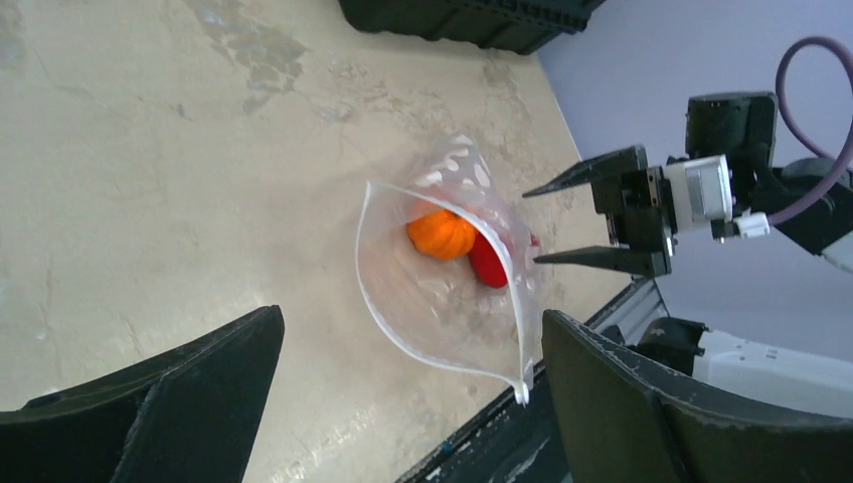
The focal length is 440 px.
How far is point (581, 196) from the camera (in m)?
0.75
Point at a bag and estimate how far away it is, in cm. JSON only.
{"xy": [466, 326], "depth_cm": 49.6}
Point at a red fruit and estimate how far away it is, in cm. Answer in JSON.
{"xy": [484, 259], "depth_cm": 50.5}
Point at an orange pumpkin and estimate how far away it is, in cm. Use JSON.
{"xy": [443, 235], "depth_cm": 44.8}
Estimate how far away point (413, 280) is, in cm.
46.8
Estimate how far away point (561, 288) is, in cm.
63.7
